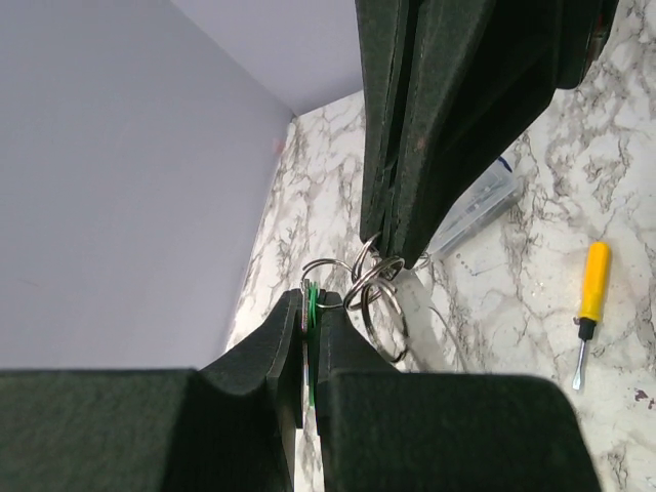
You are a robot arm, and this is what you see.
nearer the camera, the green-headed key at (313, 297) or the spot at pixel (291, 413): The spot at pixel (291, 413)
distance between the green-headed key at (313, 297) and the spot at pixel (640, 24): 58.8 cm
the spot at pixel (612, 455) depth from viewpoint: 34.2 cm
depth separation the spot at pixel (312, 321) to the spot at pixel (50, 278): 42.7 cm
the spot at pixel (541, 294) z distance from camera: 43.0 cm
farther item, the spot at pixel (486, 69) vs the spot at pixel (640, 24): The spot at pixel (640, 24)
d(the spot at pixel (541, 294), the spot at pixel (486, 69)): 37.4 cm
d(the spot at pixel (612, 455), the spot at pixel (291, 413)): 38.3 cm
